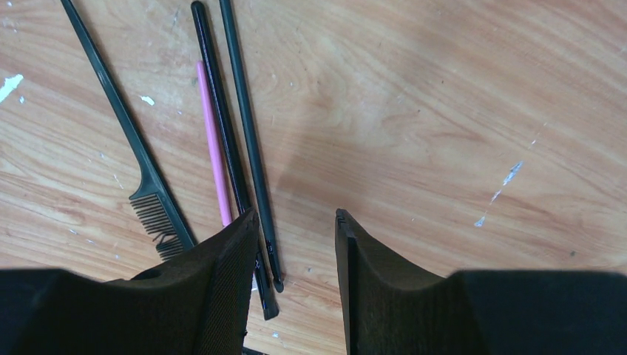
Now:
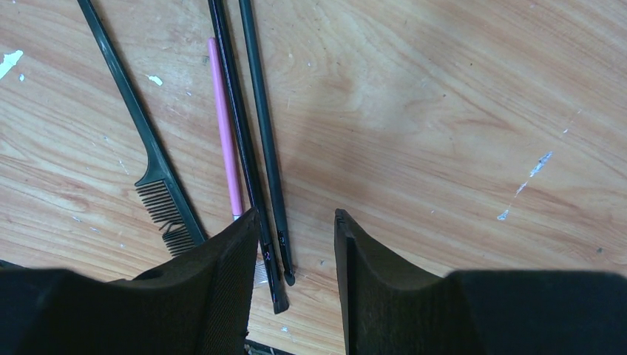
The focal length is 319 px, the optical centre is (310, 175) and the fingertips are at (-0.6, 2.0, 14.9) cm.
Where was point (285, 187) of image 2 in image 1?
[272, 199]
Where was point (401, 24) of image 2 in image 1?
[375, 46]
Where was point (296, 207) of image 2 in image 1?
[283, 217]
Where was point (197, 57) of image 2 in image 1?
[187, 78]
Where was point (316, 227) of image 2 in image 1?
[303, 236]
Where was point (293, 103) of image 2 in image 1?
[278, 120]
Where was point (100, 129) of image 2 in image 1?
[95, 147]
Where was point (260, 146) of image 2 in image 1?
[247, 159]
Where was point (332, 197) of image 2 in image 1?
[317, 207]
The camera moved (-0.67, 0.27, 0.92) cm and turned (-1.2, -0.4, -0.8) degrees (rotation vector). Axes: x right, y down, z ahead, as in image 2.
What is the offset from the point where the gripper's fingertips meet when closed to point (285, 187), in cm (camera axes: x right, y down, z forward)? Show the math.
Match in image 1: (272, 199)
Lens distortion: small
Corrected for the turn = (272, 199) rotated by (1.2, 0.4, 0.8) degrees = (274, 192)
Disparity in x = 274 − 285 = -11 px
Pixels from centre = 274 − 310 = -36 px
Depth = (focal length × move right − pixels from centre × move ahead) / disparity = (319 × (-0.67) − (-36) × 0.92) / (-11) = (-213.73 − (-33.12)) / (-11) = -180.61 / (-11) = 16.4 cm
Right of the camera = (x − centre x) × depth / focal length = (285 − 310) × 16.4 / 319 = -1.3 cm
Down from the camera = (y − centre y) × depth / focal length = (187 − 175) × 16.4 / 319 = 0.6 cm
From the fingertips = (right, down, depth) − fingertips = (-1.3, 0.6, 16.4) − (-0.6, 2.0, 14.9) = (-0.7, -1.4, 1.5) cm
Between the fingers? no
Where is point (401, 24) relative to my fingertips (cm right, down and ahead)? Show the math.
Match in image 1: (375, 46)
Lens distortion: small
Corrected for the turn = (375, 46) rotated by (1.2, 0.4, 0.8) degrees = (380, 39)
Disparity in x = 380 − 401 = -21 px
Pixels from centre = 380 − 310 = 70 px
Depth = (focal length × move right − pixels from centre × move ahead) / disparity = (319 × (-0.67) − 70 × 0.92) / (-21) = (-213.73 − 64.4) / (-21) = -278.13 / (-21) = 13.2 cm
Right of the camera = (x − centre x) × depth / focal length = (401 − 310) × 13.2 / 319 = 3.8 cm
Down from the camera = (y − centre y) × depth / focal length = (24 − 175) × 13.2 / 319 = -6.2 cm
From the fingertips = (right, down, depth) − fingertips = (3.8, -6.2, 13.2) − (-0.6, 2.0, 14.9) = (4.4, -8.2, -1.7) cm
Between the fingers? no
